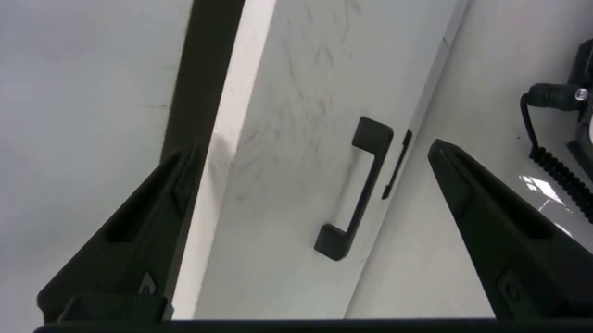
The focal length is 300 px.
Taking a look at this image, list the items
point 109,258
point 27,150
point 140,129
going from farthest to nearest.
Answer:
point 140,129, point 27,150, point 109,258

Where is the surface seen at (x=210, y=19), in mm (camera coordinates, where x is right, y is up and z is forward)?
(-43, 79, 158)

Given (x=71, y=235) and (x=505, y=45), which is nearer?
(x=71, y=235)

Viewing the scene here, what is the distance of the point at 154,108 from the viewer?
0.507 feet

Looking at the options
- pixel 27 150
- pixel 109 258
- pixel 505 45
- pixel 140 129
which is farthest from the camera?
pixel 505 45

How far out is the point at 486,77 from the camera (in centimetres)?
44.7

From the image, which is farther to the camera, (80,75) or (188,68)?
(188,68)

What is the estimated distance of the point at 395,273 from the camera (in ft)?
1.800

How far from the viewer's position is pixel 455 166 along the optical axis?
10.6cm

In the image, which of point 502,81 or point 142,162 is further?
point 502,81

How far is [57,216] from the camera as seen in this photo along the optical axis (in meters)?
0.139

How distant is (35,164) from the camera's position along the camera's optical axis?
126mm

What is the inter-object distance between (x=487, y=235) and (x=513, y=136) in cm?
43.9

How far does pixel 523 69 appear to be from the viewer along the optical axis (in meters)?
0.419

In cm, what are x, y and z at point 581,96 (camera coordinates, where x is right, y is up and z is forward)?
(32.2, 8.2, 33.1)

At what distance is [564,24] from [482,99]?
127 millimetres

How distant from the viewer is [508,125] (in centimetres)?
43.7

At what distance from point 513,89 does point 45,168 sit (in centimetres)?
53.3

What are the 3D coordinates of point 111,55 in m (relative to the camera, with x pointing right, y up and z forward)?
(-0.080, 0.051, 0.133)

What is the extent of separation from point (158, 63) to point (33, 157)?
0.222 feet

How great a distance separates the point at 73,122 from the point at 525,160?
52.9cm

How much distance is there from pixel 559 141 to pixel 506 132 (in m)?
0.062

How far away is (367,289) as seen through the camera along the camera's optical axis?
56.5cm
